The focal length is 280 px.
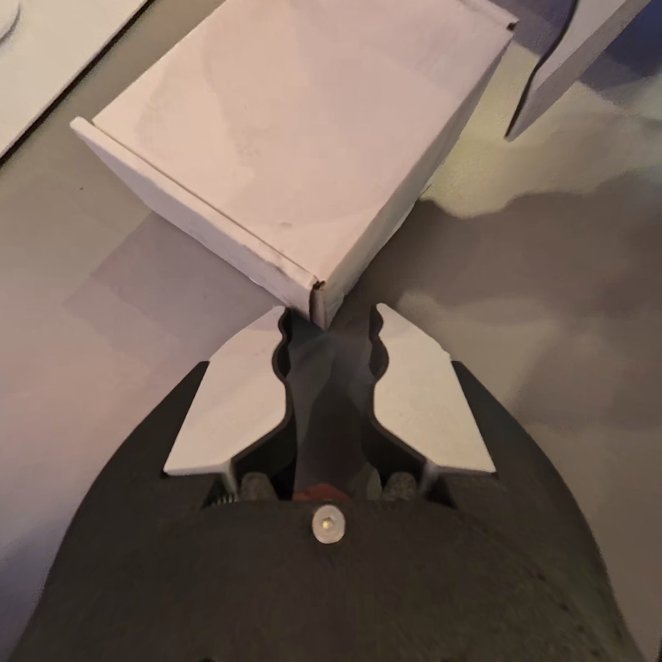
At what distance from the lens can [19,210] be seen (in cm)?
14.5

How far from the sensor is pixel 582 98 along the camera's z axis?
18.7 centimetres

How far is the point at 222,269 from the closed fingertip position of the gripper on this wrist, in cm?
6.2

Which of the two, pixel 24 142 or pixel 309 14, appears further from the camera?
pixel 24 142

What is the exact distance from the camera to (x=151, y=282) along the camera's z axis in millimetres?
144

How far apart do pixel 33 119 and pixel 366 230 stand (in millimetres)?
198

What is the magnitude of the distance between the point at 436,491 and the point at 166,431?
0.065m

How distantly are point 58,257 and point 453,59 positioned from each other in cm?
20.4

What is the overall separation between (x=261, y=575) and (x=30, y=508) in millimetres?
149

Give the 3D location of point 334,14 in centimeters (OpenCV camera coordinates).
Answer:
(0.1, -12.9, 11.3)

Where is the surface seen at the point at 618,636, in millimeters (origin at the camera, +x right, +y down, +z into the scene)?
(42, 45, 41)

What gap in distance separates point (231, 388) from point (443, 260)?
0.134m

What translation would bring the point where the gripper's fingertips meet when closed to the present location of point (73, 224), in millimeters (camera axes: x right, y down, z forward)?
(-135, -46, 3)

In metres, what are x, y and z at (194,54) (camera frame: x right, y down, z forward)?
(-0.052, -0.106, 0.106)

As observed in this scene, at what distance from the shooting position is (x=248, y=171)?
99mm

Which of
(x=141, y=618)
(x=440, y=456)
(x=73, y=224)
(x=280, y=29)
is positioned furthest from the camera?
(x=73, y=224)

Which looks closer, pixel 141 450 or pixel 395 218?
pixel 141 450

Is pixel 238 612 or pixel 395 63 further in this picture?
pixel 395 63

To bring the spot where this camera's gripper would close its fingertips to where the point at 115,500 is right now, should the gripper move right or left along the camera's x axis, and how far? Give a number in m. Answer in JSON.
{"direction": "left", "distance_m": 0.043}

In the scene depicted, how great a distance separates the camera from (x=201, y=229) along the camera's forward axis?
0.113 metres

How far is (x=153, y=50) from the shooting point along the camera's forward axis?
16.9 centimetres

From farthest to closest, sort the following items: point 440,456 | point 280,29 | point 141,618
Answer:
point 280,29 > point 440,456 > point 141,618

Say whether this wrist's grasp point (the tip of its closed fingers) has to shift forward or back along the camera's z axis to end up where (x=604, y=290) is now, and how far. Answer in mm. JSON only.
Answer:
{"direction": "forward", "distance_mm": 20}

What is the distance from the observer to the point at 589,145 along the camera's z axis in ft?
0.592

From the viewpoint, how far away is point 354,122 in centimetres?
10.5

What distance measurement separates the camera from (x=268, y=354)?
9.4cm
